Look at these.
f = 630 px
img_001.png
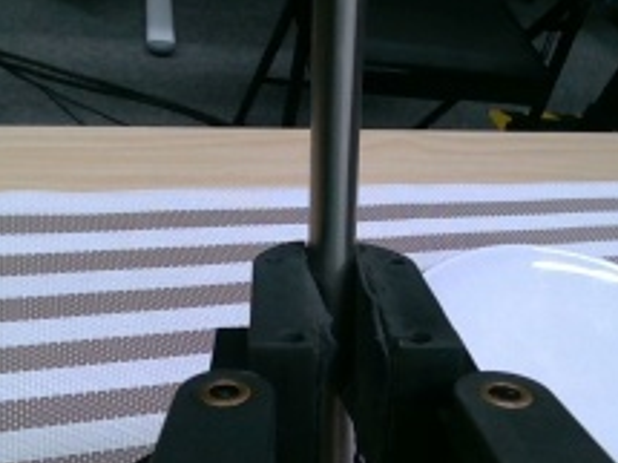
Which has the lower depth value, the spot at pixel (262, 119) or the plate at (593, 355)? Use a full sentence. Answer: Between the spot at pixel (262, 119) and the plate at (593, 355), the one closer to the camera is the plate at (593, 355).
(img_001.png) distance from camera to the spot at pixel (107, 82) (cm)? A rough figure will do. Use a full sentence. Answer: The camera sees the spot at pixel (107, 82) at a depth of 149 centimeters.
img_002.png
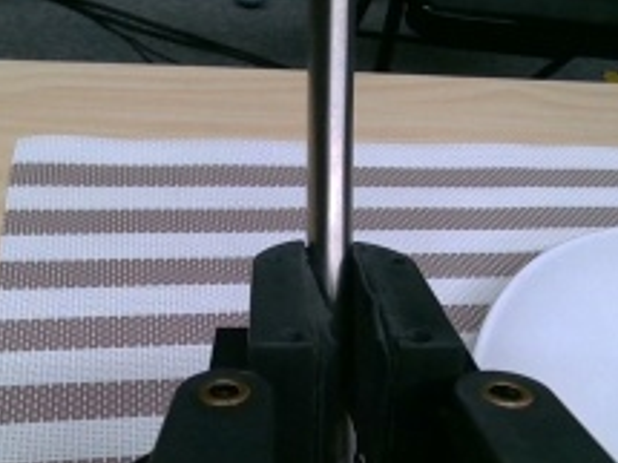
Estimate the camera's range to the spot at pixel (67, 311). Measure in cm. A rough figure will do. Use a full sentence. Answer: In camera coordinates, the spot at pixel (67, 311) has a depth of 19 centimeters.
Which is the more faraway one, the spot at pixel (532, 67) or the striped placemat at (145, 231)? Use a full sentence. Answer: Of the spot at pixel (532, 67) and the striped placemat at (145, 231), the camera is farther from the spot at pixel (532, 67).
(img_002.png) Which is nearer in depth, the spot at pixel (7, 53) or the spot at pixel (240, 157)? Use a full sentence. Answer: Of the two, the spot at pixel (7, 53) and the spot at pixel (240, 157), the one nearest the camera is the spot at pixel (240, 157).
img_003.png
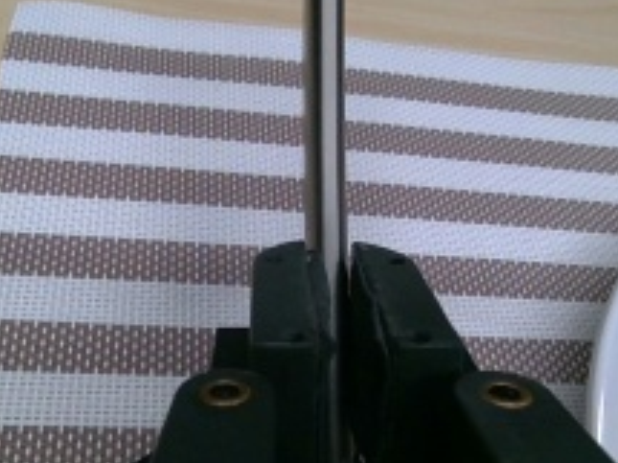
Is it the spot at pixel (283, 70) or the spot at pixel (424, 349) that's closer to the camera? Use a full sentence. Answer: Between the spot at pixel (283, 70) and the spot at pixel (424, 349), the lens is nearest to the spot at pixel (424, 349).
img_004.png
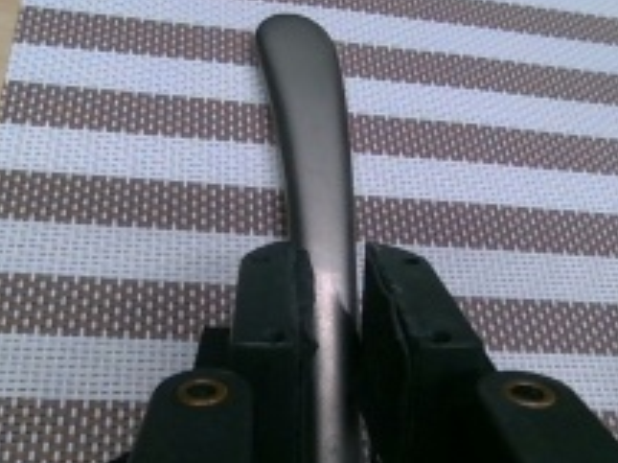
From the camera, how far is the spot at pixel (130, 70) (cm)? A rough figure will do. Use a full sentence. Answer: Measured from the camera, the spot at pixel (130, 70) is 14 centimeters away.
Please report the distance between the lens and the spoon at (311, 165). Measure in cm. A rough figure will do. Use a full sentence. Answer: The depth of the spoon at (311, 165) is 11 centimeters.
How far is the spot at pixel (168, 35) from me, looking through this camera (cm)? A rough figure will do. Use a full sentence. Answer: The camera sees the spot at pixel (168, 35) at a depth of 15 centimeters.
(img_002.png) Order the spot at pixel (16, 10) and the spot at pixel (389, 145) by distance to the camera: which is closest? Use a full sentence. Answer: Between the spot at pixel (16, 10) and the spot at pixel (389, 145), the lens is nearest to the spot at pixel (389, 145).
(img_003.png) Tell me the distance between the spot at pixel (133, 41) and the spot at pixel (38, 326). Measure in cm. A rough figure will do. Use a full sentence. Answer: Taking depth into account, the spot at pixel (133, 41) and the spot at pixel (38, 326) are 9 centimeters apart.
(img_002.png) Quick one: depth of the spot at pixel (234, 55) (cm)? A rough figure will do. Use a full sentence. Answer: The distance from the camera to the spot at pixel (234, 55) is 143 centimeters.
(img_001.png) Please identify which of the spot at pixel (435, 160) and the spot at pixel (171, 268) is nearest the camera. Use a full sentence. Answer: Weighing the spot at pixel (435, 160) against the spot at pixel (171, 268) for camera distance, the nearer is the spot at pixel (171, 268).
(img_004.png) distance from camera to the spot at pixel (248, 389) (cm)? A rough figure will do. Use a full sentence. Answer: The distance between the lens and the spot at pixel (248, 389) is 7 centimeters.
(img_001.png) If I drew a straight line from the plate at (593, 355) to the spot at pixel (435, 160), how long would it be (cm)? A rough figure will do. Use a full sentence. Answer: The real-world distance between the plate at (593, 355) and the spot at pixel (435, 160) is approximately 14 centimeters.
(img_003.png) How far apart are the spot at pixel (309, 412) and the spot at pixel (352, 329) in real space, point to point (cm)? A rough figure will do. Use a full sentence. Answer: Taking depth into account, the spot at pixel (309, 412) and the spot at pixel (352, 329) are 2 centimeters apart.
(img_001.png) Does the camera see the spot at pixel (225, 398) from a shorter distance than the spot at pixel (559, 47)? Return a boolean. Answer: true
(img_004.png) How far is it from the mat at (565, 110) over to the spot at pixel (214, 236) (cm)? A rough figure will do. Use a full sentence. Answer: In the real scene, the mat at (565, 110) and the spot at pixel (214, 236) are separated by 10 centimeters, point to point.
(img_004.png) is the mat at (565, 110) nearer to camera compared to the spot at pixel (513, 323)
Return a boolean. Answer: false
